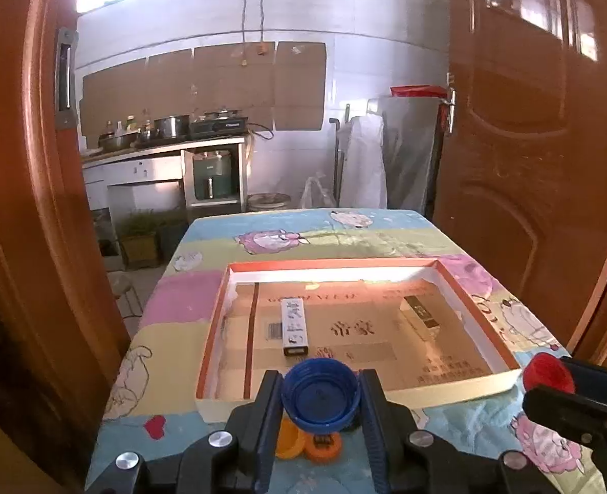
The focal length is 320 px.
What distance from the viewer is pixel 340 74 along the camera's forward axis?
77.27 inches

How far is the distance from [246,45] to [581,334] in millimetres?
2288

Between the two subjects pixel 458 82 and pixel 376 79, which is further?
pixel 376 79

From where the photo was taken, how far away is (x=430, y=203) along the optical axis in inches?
52.30

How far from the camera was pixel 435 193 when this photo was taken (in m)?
1.304

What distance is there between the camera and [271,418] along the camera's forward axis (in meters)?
0.085

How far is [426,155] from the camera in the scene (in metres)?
1.443

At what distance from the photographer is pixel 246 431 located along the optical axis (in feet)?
0.253

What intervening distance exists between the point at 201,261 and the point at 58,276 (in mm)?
297

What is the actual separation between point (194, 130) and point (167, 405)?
159.6 cm

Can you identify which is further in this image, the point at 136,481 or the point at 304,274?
the point at 304,274

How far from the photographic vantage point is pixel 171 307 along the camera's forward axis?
37.5 centimetres

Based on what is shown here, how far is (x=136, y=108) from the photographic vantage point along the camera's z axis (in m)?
1.860

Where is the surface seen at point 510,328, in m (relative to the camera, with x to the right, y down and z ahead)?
(0.268, 0.097, 0.333)

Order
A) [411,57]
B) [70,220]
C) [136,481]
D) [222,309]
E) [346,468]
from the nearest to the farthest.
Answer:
1. [136,481]
2. [346,468]
3. [70,220]
4. [222,309]
5. [411,57]

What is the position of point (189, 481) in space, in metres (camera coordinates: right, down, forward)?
(-0.028, 0.053, 0.055)

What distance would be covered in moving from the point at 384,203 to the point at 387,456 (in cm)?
160.6

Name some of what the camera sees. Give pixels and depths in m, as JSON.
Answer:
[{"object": "blue bottle cap", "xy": [320, 398], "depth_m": 0.108}, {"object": "white pack", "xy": [293, 326], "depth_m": 0.319}, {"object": "shallow orange-rimmed box lid", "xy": [479, 391], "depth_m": 0.233}, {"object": "red cap", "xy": [548, 373], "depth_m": 0.110}, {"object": "dark-and-white pack", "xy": [420, 316], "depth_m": 0.324}]
